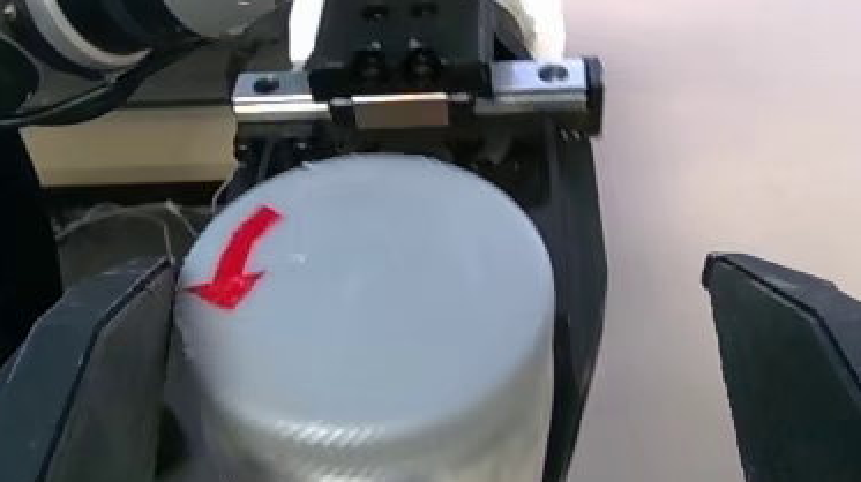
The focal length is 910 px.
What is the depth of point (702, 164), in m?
0.398
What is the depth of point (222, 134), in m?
1.490
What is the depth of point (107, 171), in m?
1.477
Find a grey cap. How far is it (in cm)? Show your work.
Pixel: (361, 294)
Endpoints: (178, 312), (552, 312)
Apparent span = 552 - 178 = 374 px
True span ≈ 4.9 cm
Distance = focal length * true span / apparent span = 910 * 4.9 / 374 = 11.9 cm
